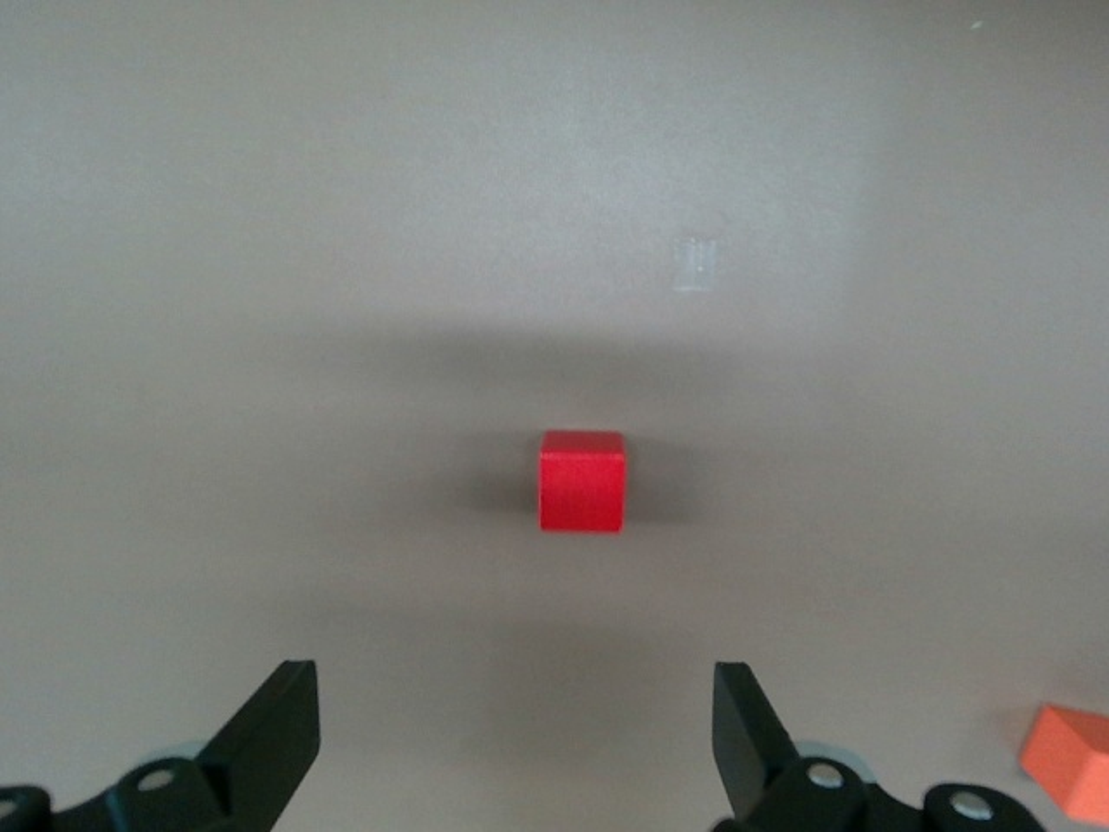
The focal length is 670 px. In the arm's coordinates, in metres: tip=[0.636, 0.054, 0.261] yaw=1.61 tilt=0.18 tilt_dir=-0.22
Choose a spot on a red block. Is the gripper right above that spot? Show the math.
Red block: pixel (583, 463)
Where the gripper would land: (562, 412)
Offset right in the picture ≈ 0.013 m
Offset up in the picture ≈ -0.019 m
Picture right, in the arm's axes = (cos(yaw), sin(yaw)) = (cos(1.61), sin(1.61)) = (-0.039, 0.999)
Picture up, in the arm's axes = (-sin(yaw), cos(yaw)) = (-0.999, -0.039)
Move = offset right × picture right + offset up × picture up = 0.013 × (-0.039, 0.999) + (-0.019) × (-0.999, -0.039) = (0.018, 0.014) m
Goal = tip + move = (0.636, 0.054) + (0.018, 0.014) = (0.654, 0.068) m
Length of the move = √(0.018² + 0.014²) = 0.023 m
Lined up (within 0.02 m)? 0.023 ≥ 0.02, so no
